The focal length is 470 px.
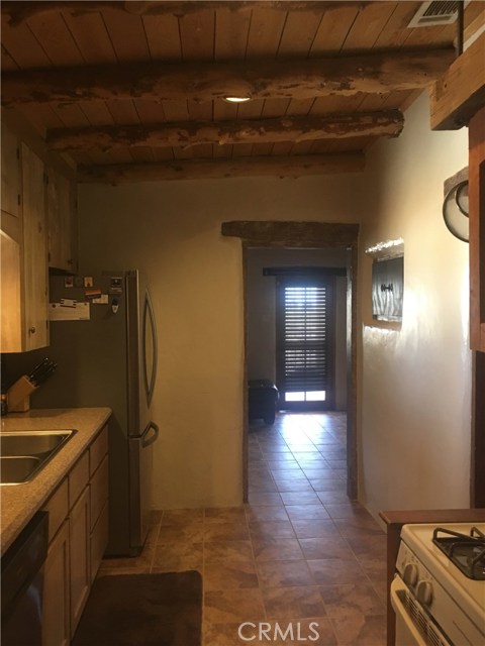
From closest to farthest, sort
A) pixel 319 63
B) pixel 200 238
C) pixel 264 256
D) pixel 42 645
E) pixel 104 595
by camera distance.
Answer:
pixel 42 645, pixel 319 63, pixel 104 595, pixel 200 238, pixel 264 256

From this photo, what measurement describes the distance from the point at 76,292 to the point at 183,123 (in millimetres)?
1209

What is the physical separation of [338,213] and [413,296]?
1265mm

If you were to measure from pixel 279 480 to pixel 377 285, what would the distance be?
1.97m

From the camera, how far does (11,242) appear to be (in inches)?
90.3

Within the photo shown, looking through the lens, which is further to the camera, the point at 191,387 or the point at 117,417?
the point at 191,387

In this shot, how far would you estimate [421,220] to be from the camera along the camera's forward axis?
2.57 meters

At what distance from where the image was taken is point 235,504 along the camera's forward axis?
371 centimetres

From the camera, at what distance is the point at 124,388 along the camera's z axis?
2.93 m

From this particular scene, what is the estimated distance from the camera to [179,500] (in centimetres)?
369

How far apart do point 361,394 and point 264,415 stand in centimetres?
266

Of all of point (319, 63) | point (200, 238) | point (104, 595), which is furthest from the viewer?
point (200, 238)

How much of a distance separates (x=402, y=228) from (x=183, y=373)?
190 cm

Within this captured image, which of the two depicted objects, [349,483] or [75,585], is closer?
[75,585]

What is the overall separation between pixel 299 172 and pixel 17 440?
2.62m

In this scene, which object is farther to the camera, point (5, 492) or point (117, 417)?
point (117, 417)

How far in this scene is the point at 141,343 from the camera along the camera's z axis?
311cm

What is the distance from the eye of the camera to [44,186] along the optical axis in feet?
9.20

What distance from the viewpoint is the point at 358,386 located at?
371 centimetres

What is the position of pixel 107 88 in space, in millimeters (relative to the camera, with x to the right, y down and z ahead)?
(-624, -1087, 2195)

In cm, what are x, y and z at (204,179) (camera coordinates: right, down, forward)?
(-29, -110, 362)

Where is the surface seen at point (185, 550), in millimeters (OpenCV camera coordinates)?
(-364, 1452, 3023)

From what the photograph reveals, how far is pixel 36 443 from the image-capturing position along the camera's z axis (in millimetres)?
2408
